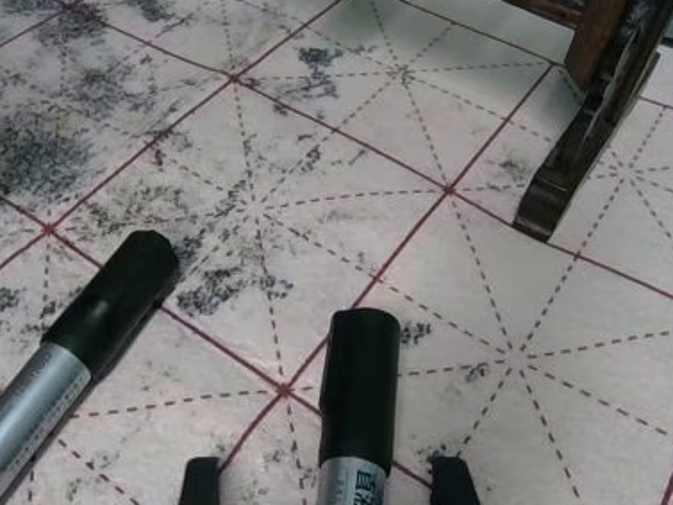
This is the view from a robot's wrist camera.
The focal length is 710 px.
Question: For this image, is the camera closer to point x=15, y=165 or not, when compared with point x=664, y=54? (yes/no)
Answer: Yes.

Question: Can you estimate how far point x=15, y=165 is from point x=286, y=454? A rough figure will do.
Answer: 15 cm.

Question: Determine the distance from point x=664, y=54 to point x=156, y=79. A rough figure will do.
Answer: 22 cm.

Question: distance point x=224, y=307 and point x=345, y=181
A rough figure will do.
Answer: 7 cm.

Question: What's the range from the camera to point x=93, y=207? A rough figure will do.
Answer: 24 cm.

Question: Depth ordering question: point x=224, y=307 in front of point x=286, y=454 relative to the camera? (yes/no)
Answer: No.

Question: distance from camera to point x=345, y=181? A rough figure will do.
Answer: 26 cm.

